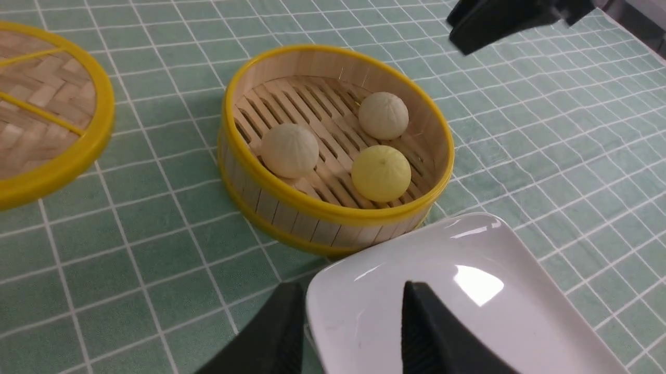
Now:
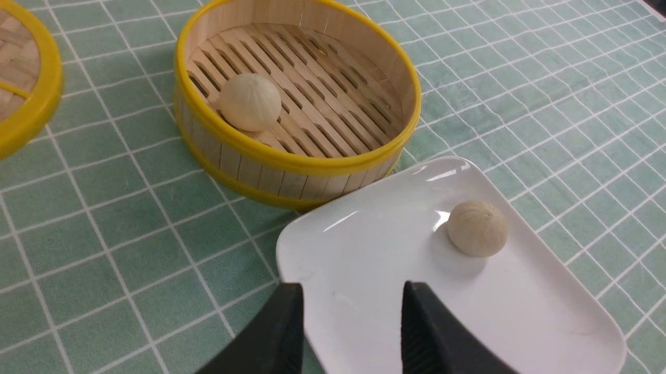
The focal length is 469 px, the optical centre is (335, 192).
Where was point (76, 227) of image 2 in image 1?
[116, 262]
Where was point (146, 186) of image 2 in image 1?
[185, 225]
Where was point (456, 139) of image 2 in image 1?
[485, 195]
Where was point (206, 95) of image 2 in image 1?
[248, 141]
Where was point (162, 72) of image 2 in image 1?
[207, 116]
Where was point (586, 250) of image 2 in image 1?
[615, 316]
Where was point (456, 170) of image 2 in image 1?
[486, 227]
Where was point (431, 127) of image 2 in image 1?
[461, 181]
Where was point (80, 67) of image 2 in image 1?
[131, 108]
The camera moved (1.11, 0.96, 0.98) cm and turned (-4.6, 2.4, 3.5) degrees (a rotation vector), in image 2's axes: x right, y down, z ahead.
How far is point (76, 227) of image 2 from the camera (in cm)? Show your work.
Match in image 1: (116, 262)
Lens distortion: small
With the camera's turn undone = (116, 262) rotated by (4.6, -2.4, -3.5) degrees = (98, 239)
Parallax in x = 98 - 76 = 22 px
Pixels from centre = 98 - 335 = -237 px
Depth = (focal length * move right - pixels from centre * move ahead) / parallax = (469 * 1.11 - (-237) * 0.98) / 22 = (520.59 - (-232.26)) / 22 = 752.85 / 22 = 34.2 cm
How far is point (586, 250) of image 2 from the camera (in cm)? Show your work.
Match in image 1: (615, 316)
Lens distortion: small
With the camera's turn undone = (615, 316) rotated by (4.6, -2.4, -3.5) degrees = (590, 258)
Parallax in y = 258 - 250 = 8 px, too small to triangulate
Depth ~ 47.2 cm
